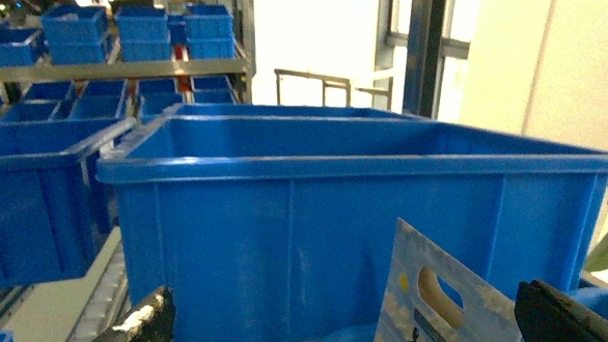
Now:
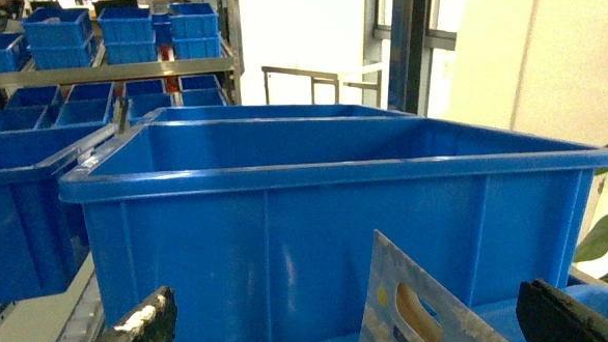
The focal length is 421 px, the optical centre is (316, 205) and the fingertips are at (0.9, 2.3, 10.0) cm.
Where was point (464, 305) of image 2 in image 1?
[487, 284]
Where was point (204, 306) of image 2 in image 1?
[226, 290]
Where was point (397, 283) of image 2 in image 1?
[420, 267]
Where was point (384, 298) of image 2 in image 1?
[405, 283]
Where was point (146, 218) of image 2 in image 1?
[176, 201]
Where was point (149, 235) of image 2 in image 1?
[179, 218]
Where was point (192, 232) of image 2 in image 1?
[219, 217]
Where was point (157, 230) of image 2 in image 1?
[186, 214]
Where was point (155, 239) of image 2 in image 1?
[184, 222]
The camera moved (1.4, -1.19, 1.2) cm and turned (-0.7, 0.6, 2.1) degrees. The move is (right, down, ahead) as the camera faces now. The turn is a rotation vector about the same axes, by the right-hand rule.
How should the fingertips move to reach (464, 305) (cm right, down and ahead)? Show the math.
Match in image 1: (487, 284)
Lens distortion: small
Corrected for the turn = (487, 284) rotated by (0.7, -0.6, -2.1) degrees = (484, 272)
Parallax in y = 272 - 305 = -33 px
Pixels from centre = 272 - 205 = 67 px
Depth = (focal length × move down - pixels from centre × move ahead) / parallax = (421 × (-1.19) - 67 × 1.2) / (-33) = (-500.99 - 80.4) / (-33) = -581.39 / (-33) = 17.6 cm
Right of the camera = (x - centre x) × depth / focal length = (464 - 316) × 17.6 / 421 = 6.2 cm
Down from the camera = (y - centre y) × depth / focal length = (305 - 205) × 17.6 / 421 = 4.2 cm
Offset = (right, down, depth) - fingertips = (6.2, 4.2, 17.6) - (0.9, 2.3, 10.0) = (5.3, 1.9, 7.6) cm
Is that point where the fingertips would close? no
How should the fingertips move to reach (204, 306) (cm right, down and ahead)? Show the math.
Match in image 1: (226, 290)
Lens distortion: small
Corrected for the turn = (226, 290) rotated by (0.7, -0.6, -2.1) degrees = (225, 288)
Parallax in x = 225 - 204 = 21 px
Pixels from centre = 225 - 316 = -91 px
Depth = (focal length × move right - pixels from centre × move ahead) / parallax = (421 × 1.4 - (-91) × 1.2) / 21 = (589.4 - (-109.2)) / 21 = 698.6 / 21 = 33.3 cm
Right of the camera = (x - centre x) × depth / focal length = (204 - 316) × 33.3 / 421 = -8.9 cm
Down from the camera = (y - centre y) × depth / focal length = (306 - 205) × 33.3 / 421 = 8.0 cm
Offset = (right, down, depth) - fingertips = (-8.9, 8.0, 33.3) - (0.9, 2.3, 10.0) = (-9.8, 5.7, 23.3) cm
Is that point where the fingertips would close? no
